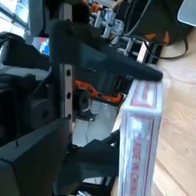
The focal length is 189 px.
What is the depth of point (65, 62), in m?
0.14
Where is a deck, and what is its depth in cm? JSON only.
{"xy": [139, 132], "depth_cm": 8.8}
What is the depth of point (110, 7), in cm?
218.1
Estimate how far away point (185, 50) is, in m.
0.46
